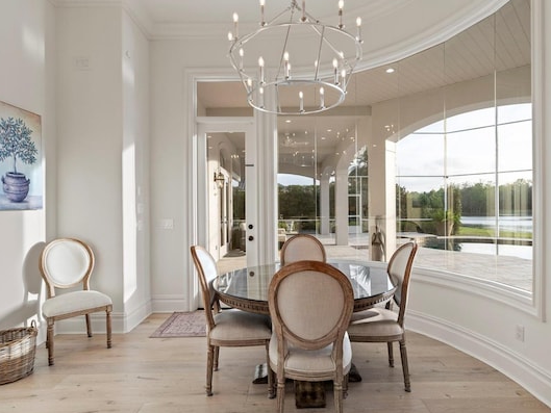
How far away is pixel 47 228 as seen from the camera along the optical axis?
3550 millimetres

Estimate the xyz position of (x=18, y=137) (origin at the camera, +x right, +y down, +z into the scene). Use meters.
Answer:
(-2.19, -0.59, 3.13)

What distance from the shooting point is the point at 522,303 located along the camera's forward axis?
245 cm

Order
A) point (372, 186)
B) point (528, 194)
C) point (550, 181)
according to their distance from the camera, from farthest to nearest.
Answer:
point (372, 186), point (528, 194), point (550, 181)

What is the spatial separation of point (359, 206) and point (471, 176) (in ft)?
4.10

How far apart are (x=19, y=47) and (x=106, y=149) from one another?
42.6 inches

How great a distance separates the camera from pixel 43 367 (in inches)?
114

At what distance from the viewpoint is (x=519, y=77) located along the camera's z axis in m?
2.72

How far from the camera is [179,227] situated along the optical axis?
4349mm

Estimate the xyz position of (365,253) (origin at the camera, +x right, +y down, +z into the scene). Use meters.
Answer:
(1.07, 0.56, 4.19)

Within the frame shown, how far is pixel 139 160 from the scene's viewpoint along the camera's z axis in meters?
4.04

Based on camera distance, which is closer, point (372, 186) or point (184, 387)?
point (184, 387)

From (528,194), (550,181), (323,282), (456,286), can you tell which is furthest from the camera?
(456,286)

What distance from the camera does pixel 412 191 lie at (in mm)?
3820

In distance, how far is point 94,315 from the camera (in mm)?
3710

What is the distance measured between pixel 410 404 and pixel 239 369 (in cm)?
126

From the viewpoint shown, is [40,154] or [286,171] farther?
[286,171]

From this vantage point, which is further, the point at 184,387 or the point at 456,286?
the point at 456,286

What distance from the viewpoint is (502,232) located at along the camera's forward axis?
2984 millimetres

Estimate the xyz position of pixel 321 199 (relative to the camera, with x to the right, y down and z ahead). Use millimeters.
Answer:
(570, -90, 4372)

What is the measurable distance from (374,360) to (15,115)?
11.9 ft

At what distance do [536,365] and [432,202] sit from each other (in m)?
1.74

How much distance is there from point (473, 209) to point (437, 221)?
0.40 m
